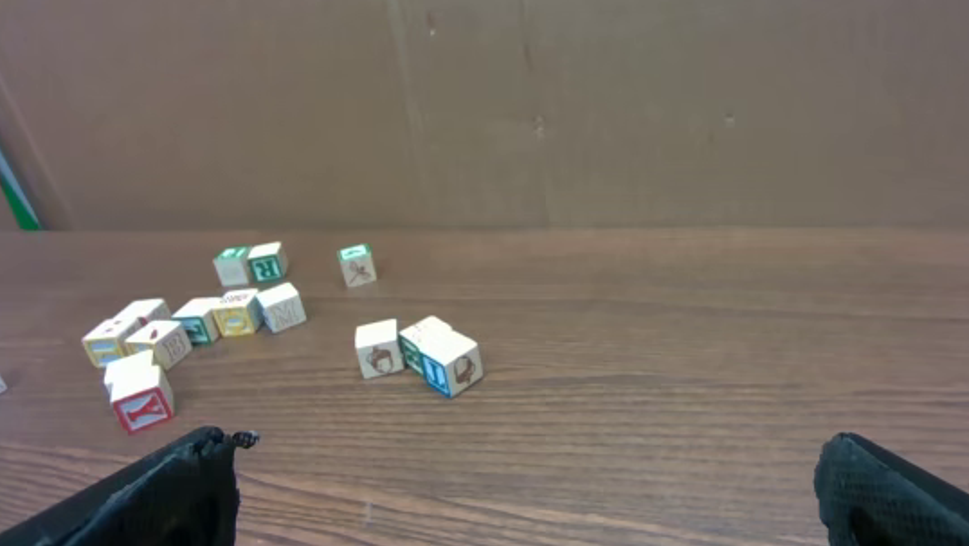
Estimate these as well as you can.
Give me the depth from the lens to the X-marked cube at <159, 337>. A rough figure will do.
Around 47 cm.

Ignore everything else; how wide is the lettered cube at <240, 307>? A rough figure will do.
Around 4 cm.

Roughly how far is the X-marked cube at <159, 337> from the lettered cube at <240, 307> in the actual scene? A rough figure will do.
Around 6 cm.

